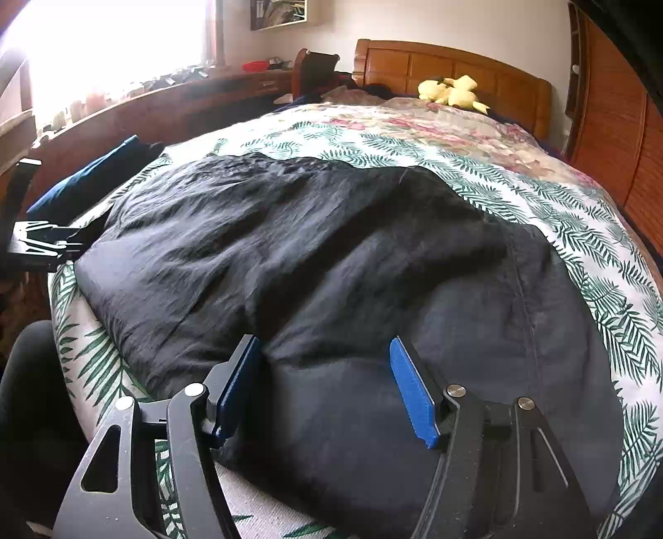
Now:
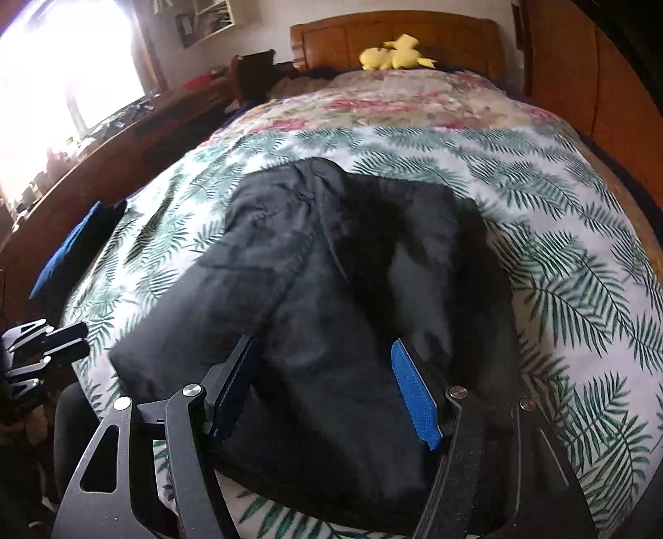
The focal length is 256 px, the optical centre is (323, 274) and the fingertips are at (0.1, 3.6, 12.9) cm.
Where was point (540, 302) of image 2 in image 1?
[593, 333]
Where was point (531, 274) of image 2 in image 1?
[588, 307]
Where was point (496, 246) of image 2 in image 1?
[555, 277]
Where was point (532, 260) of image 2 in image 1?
[587, 296]
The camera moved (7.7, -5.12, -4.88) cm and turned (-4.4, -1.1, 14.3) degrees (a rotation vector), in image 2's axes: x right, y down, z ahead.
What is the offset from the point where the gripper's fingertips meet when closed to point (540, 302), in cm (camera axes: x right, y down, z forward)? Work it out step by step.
In image 1: (593, 333)
Lens distortion: too large to triangulate
Estimated depth ≈ 18.6 cm
Right of the camera ≈ 21.9 cm
Down from the camera ≈ 2.8 cm
Offset = (right, down, depth) - fingertips = (21.9, 2.8, 18.6) - (0.1, 3.6, 12.9) = (21.8, -0.8, 5.7) cm
Between the fingers? no
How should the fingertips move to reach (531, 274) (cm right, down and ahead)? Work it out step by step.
In image 1: (588, 307)
Lens distortion: too large to triangulate
Estimated depth ≈ 21.0 cm
Right of the camera ≈ 22.8 cm
Down from the camera ≈ -0.1 cm
Offset = (right, down, depth) - fingertips = (22.8, -0.1, 21.0) - (0.1, 3.6, 12.9) = (22.7, -3.7, 8.1) cm
Between the fingers? no
